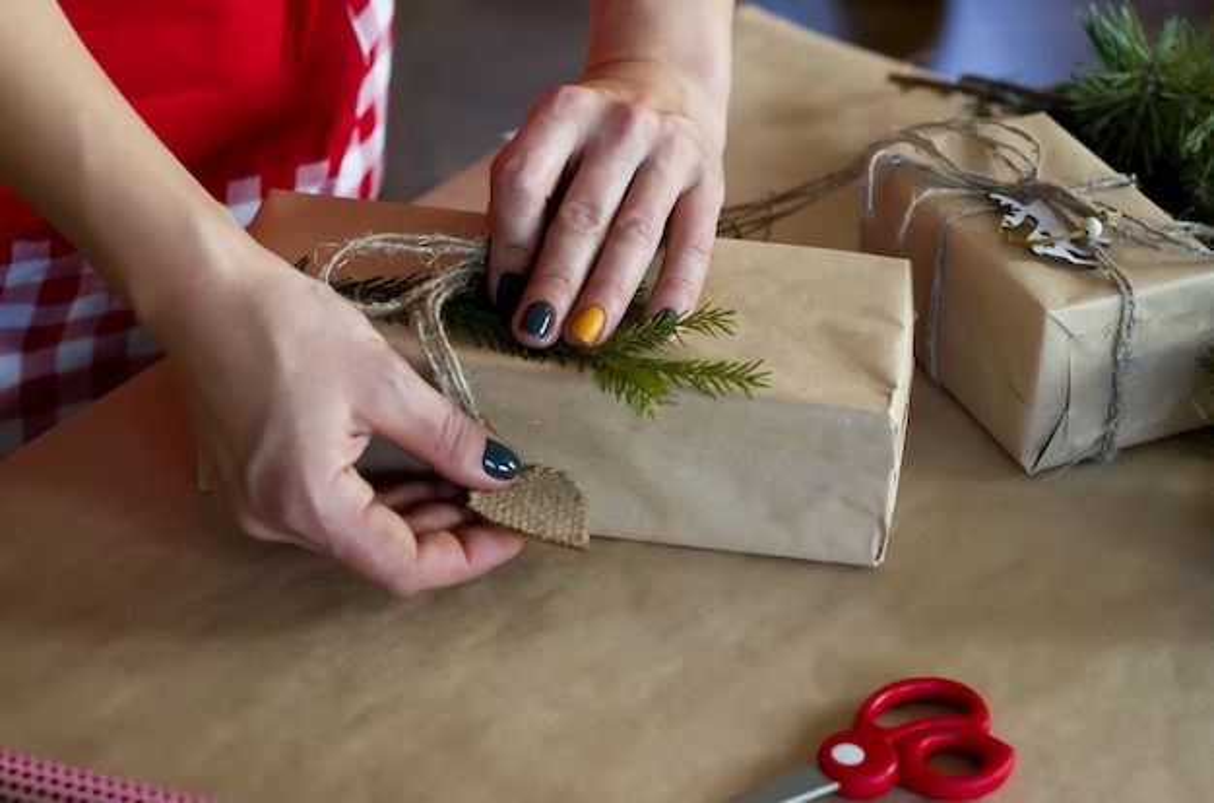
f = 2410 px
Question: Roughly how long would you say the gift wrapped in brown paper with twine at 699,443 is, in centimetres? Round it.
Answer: 25 cm, roughly.

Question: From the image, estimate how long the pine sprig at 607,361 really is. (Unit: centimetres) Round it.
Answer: About 18 cm.

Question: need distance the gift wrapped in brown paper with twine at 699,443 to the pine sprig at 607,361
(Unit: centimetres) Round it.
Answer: 5 cm

